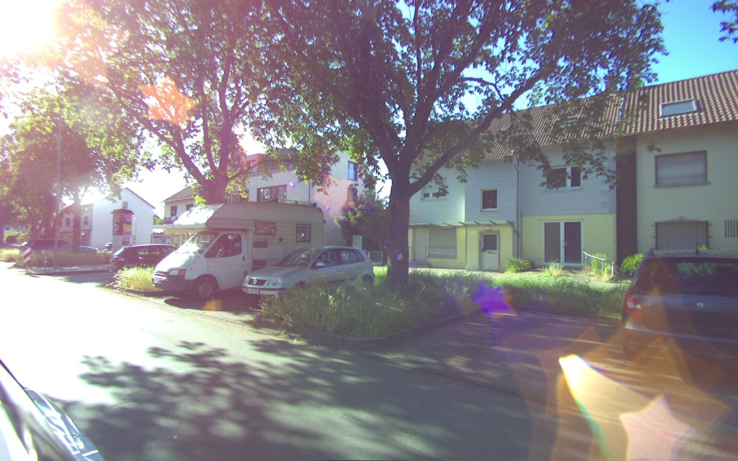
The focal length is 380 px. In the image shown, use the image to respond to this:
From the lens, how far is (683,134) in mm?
16794

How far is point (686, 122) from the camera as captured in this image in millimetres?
16447

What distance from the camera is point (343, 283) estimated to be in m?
8.40

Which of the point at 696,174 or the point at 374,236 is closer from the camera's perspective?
the point at 696,174

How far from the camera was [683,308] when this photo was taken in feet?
13.9

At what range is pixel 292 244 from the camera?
1230 centimetres

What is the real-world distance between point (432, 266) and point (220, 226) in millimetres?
6035

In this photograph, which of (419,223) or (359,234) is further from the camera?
(359,234)

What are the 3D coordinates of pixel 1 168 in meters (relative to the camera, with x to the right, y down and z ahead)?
(-27.89, -4.56, 29.56)

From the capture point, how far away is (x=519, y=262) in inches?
775

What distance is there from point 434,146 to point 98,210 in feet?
217

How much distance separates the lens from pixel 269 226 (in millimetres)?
11994

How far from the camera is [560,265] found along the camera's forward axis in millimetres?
19605

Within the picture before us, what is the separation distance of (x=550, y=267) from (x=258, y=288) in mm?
16156

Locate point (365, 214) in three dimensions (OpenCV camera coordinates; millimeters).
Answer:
(141, -1041, 26948)

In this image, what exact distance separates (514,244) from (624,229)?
4.88 meters

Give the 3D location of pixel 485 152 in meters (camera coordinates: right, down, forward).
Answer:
(3.64, -2.22, 11.41)

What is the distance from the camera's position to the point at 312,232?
42.2 feet

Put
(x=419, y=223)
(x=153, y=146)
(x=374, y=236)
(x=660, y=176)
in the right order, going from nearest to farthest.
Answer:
1. (x=153, y=146)
2. (x=660, y=176)
3. (x=419, y=223)
4. (x=374, y=236)

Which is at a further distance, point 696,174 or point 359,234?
point 359,234

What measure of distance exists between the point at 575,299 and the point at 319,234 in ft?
25.6

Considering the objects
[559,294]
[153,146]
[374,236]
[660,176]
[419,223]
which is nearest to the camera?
[559,294]

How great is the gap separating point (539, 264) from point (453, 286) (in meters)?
11.9
